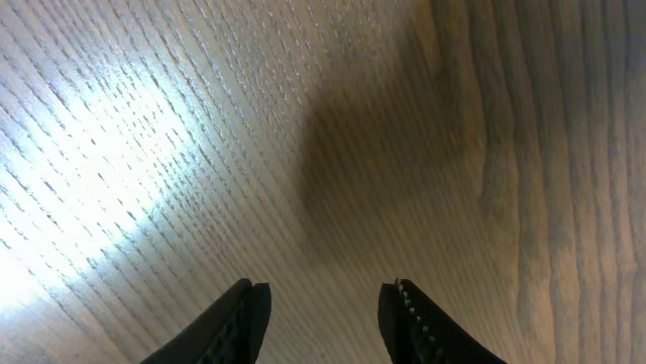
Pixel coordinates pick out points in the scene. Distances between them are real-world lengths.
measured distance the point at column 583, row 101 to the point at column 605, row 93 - 0.01 m.
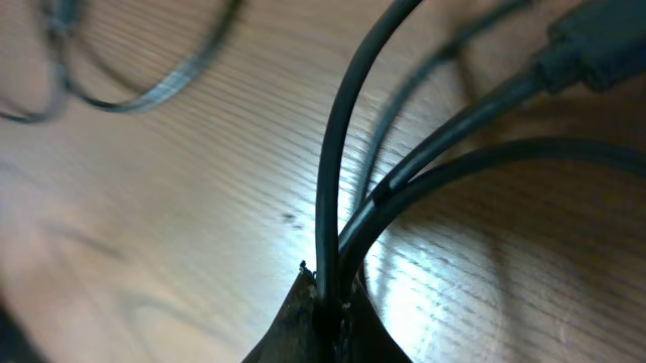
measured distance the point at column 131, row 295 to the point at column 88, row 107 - 0.12 m.
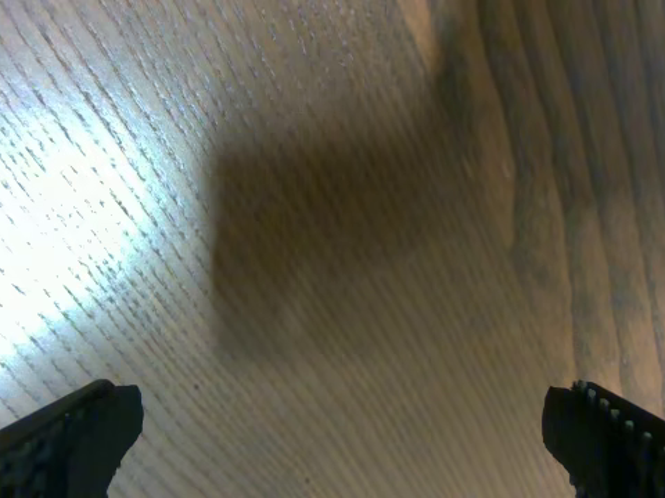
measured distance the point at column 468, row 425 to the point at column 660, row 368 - 0.08 m.
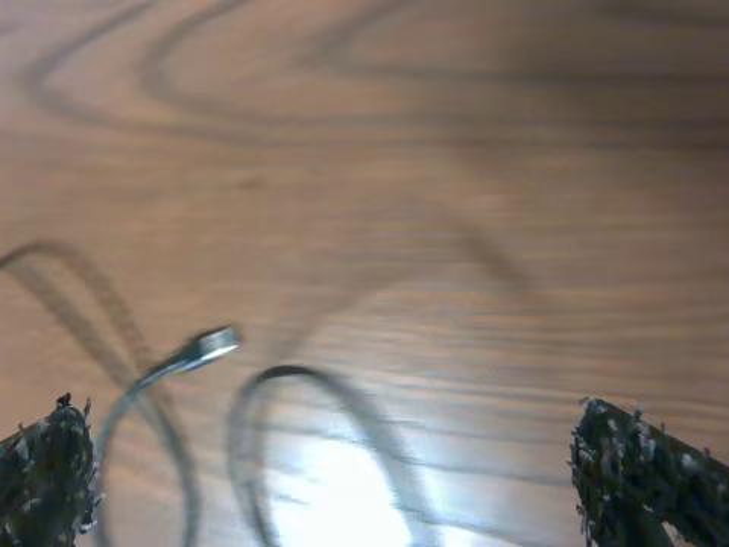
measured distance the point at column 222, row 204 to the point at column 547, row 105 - 0.16 m.
